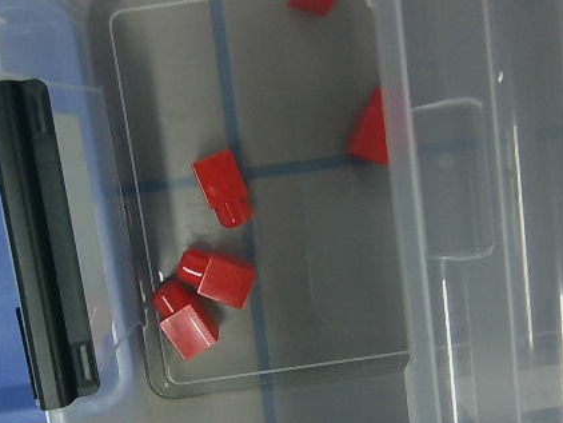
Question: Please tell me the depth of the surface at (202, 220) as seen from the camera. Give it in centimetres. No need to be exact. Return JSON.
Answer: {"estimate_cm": 48}

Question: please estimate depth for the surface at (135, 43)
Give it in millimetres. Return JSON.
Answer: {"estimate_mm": 464}

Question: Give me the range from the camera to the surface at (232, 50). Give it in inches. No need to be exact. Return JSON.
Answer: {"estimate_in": 19}

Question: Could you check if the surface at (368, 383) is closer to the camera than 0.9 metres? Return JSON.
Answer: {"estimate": true}

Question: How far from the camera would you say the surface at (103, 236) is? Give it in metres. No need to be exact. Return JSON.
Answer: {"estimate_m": 0.44}

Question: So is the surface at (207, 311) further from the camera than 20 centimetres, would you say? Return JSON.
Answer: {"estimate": true}

